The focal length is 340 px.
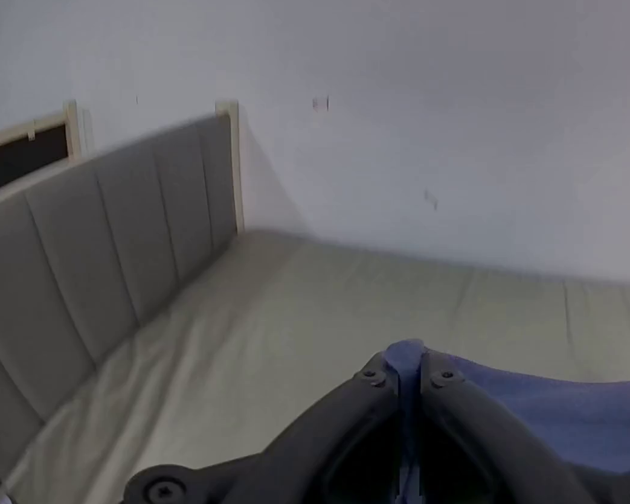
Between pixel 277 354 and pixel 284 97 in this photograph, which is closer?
pixel 277 354

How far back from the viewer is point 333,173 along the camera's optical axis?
96.1cm

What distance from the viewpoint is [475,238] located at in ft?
2.965

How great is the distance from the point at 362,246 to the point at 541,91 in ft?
2.201

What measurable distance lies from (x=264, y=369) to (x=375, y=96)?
69.3 centimetres

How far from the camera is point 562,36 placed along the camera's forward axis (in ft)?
1.823

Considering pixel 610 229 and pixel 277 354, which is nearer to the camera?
pixel 277 354

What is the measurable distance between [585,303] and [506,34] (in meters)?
0.752

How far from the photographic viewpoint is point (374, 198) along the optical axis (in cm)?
95.3

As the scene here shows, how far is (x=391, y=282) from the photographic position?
857 millimetres

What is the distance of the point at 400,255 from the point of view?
0.978 meters

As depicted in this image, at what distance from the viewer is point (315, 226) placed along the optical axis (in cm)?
106.6

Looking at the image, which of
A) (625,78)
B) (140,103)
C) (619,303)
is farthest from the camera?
(140,103)

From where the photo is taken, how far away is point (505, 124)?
724 mm

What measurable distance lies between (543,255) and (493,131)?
413 millimetres

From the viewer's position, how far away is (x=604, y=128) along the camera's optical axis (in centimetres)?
61.7

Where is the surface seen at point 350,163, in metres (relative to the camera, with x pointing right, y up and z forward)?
(0.093, 0.246, 0.929)

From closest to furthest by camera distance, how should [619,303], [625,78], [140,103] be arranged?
[625,78] < [619,303] < [140,103]

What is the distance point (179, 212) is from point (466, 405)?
82.5 cm

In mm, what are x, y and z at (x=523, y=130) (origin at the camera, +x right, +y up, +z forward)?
(520, 307, 711)

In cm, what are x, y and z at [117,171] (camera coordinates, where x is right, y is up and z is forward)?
(-39.4, 13.7, 60.1)

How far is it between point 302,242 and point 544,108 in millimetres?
780

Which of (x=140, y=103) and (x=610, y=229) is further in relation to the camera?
(x=140, y=103)
